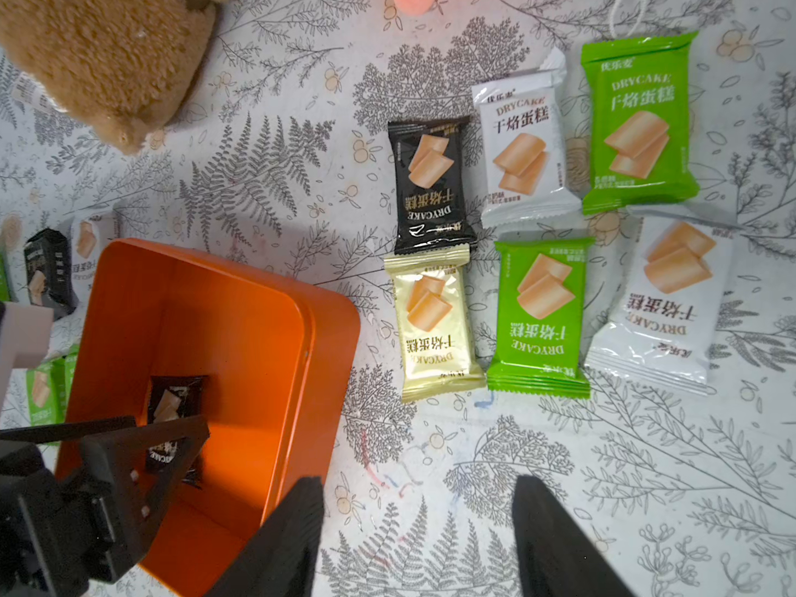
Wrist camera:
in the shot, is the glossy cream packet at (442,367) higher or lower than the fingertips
Higher

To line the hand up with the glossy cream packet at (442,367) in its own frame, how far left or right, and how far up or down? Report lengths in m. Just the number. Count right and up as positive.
0.01, -0.05

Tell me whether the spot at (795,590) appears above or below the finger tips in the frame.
Below

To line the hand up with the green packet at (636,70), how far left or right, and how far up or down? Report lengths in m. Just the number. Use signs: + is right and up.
0.11, 0.10

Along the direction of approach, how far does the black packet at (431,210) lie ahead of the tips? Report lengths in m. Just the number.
0.16

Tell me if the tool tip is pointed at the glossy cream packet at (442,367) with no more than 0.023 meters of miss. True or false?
False

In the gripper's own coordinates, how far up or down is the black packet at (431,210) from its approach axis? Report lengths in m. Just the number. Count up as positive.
0.03

